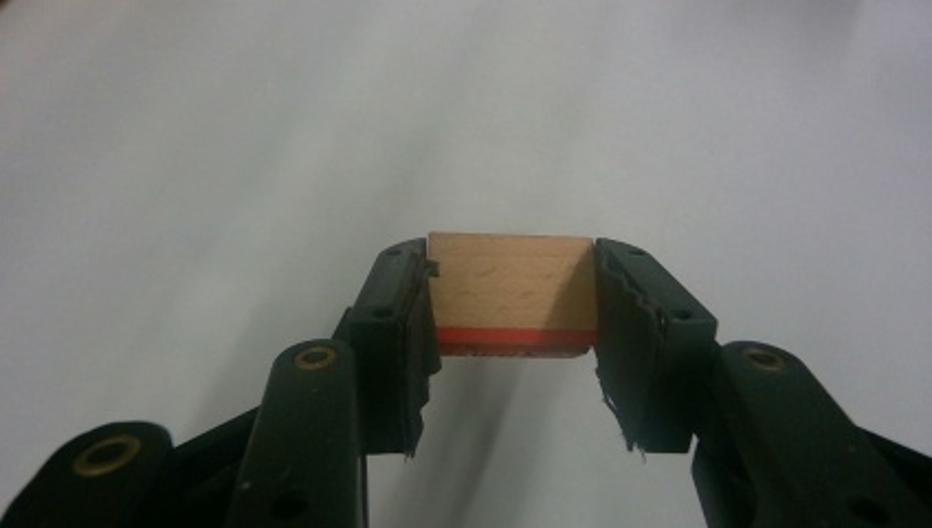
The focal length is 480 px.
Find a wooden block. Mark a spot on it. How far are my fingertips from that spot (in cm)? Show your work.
Where the fingertips would meet: pixel (509, 291), depth: about 11.2 cm
Wooden block: pixel (513, 289), depth: about 9.7 cm
Ahead = object depth - fingertip depth = 9.7 - 11.2 = -1.5 cm
Right of the fingertips: about -0.1 cm
Down from the fingertips: about -0.1 cm
Distance = sqrt(ahead^2 + right^2 + down^2) = sqrt((-1.5)^2 + (-0.1)^2 + (-0.1)^2) = 1.5 cm
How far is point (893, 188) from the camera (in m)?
0.17
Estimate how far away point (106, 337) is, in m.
0.14
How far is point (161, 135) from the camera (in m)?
0.17
